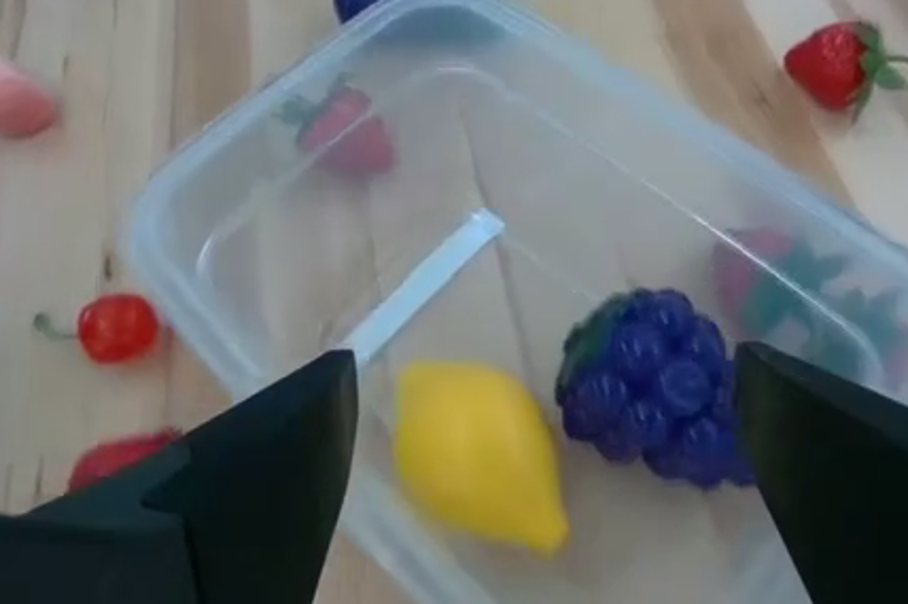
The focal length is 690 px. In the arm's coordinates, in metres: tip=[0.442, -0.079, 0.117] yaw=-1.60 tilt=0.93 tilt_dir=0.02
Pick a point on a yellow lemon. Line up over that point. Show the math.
Yellow lemon: pixel (472, 452)
Spot straight below the gripper: (538, 505)
Offset right in the image ≈ -0.017 m
Offset up in the image ≈ 0.012 m
Image right, in the arm's axes = (cos(yaw), sin(yaw)) = (cos(-1.60), sin(-1.60)) = (-0.029, -1.000)
Image up, in the arm's axes = (-sin(yaw), cos(yaw)) = (1.000, -0.029)
Move = offset right × image right + offset up × image up = -0.017 × (-0.029, -1.000) + 0.012 × (1.000, -0.029) = (0.012, 0.017) m
Goal = tip + move = (0.442, -0.079) + (0.012, 0.017) = (0.454, -0.062) m
Distance to move = √(0.012² + 0.017²) = 0.021 m
Already lined up (within 0.02 m)? 0.021 ≥ 0.02, so no
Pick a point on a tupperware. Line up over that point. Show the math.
Tupperware: pixel (790, 272)
Spot straight below the gripper: (538, 505)
Offset right in the image ≈ 0.066 m
Offset up in the image ≈ 0.048 m
Image right, in the arm's axes = (cos(yaw), sin(yaw)) = (cos(-1.60), sin(-1.60)) = (-0.029, -1.000)
Image up, in the arm's axes = (-sin(yaw), cos(yaw)) = (1.000, -0.029)
Move = offset right × image right + offset up × image up = 0.066 × (-0.029, -1.000) + 0.048 × (1.000, -0.029) = (0.046, -0.067) m
Goal = tip + move = (0.442, -0.079) + (0.046, -0.067) = (0.488, -0.146) m
Distance to move = √(0.046² + (-0.067)²) = 0.081 m
Already lined up (within 0.02 m)? 0.081 ≥ 0.02, so no
